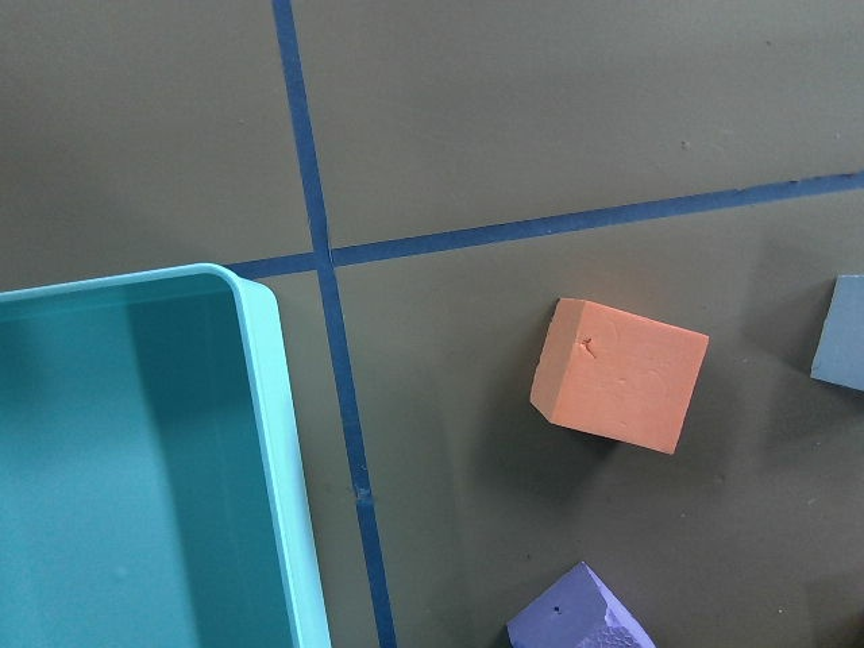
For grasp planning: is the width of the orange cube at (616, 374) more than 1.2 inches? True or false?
true
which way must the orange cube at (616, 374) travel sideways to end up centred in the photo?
left
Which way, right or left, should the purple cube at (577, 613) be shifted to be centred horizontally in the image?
left
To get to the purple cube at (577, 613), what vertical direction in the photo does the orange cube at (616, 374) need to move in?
down
